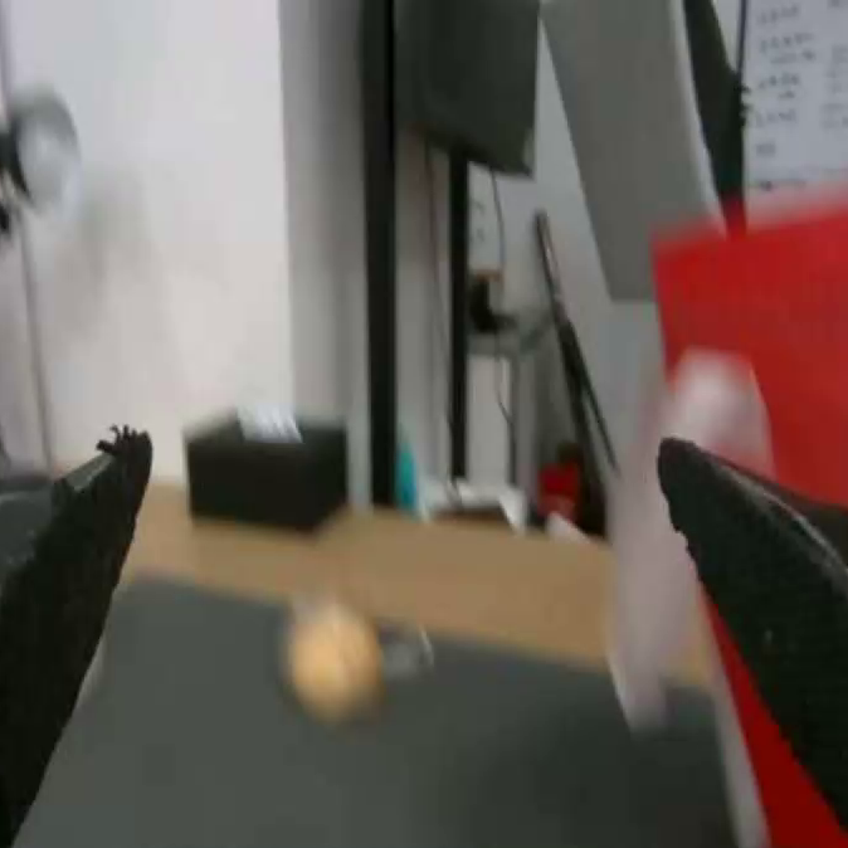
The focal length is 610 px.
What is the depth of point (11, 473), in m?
1.01
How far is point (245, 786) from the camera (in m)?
0.44
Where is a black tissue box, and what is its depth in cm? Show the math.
Location: (244, 479)
Endpoints: (188, 466), (347, 480)
Apparent size = sqrt((347 - 188)^2 + (480 - 466)^2) = 160 px
True size ≈ 22.3 cm
Depth = focal length * true size / apparent size = 610 * 22.3 / 160 = 85.0 cm
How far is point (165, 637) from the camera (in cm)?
61.6
